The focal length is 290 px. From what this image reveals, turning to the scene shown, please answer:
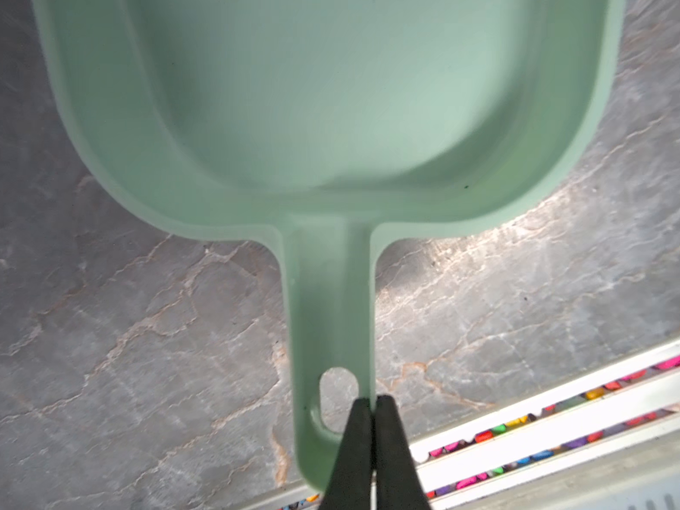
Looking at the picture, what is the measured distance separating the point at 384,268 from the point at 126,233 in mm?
130

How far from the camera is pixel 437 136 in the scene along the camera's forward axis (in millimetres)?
113

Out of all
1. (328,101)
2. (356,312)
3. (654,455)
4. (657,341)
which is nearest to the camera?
(356,312)

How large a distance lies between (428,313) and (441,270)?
23 millimetres

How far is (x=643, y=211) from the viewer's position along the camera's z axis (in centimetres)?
11.9

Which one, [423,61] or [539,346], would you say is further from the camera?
[539,346]

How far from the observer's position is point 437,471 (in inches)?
7.31

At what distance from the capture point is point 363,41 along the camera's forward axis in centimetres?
10.9

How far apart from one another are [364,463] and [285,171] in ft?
0.331

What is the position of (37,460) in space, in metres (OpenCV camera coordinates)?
(-0.204, 0.130, 0.221)

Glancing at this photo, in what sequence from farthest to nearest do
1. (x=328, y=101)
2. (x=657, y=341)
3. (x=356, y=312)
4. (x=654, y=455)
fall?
(x=654, y=455) > (x=657, y=341) > (x=328, y=101) > (x=356, y=312)

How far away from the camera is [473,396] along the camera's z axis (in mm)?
161

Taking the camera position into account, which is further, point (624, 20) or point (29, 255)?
point (29, 255)

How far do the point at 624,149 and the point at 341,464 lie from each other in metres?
0.156

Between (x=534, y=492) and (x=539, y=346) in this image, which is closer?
(x=539, y=346)

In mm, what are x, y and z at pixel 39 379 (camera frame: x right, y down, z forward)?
(-181, 70, 196)

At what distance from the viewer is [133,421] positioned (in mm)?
198

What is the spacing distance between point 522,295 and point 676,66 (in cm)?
10.4

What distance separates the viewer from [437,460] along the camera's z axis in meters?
0.183

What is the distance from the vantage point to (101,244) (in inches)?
6.31

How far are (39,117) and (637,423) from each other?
1.144ft

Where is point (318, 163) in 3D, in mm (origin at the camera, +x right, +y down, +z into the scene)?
(-8, -36, 122)

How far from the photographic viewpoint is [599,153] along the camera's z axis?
115 millimetres
